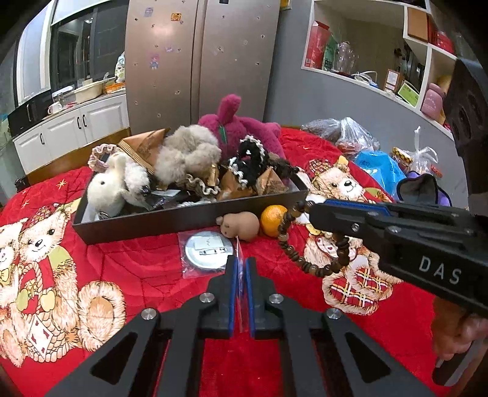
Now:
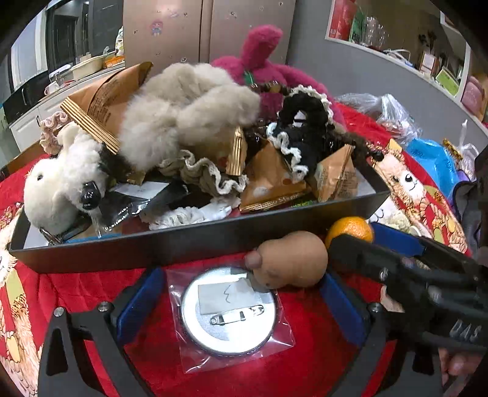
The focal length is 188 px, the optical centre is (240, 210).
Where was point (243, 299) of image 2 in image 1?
[216, 244]
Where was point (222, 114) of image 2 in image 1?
[204, 159]
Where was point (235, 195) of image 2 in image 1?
[213, 196]
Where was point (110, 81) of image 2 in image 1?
[150, 136]
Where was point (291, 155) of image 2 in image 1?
[238, 175]
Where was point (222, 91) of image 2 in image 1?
[204, 148]
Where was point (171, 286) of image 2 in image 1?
[180, 239]
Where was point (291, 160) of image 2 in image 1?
[238, 177]
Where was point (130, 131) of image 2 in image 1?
[162, 164]
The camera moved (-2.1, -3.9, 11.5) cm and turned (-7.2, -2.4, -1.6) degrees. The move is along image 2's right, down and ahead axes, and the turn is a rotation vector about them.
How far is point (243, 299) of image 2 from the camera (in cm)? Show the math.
Match in image 1: (216, 244)
Lens distortion: too large to triangulate
Depth ≈ 9.8 cm
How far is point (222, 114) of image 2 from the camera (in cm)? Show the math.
Match in image 1: (204, 159)
Lens distortion: too large to triangulate
Depth ≈ 7.6 cm
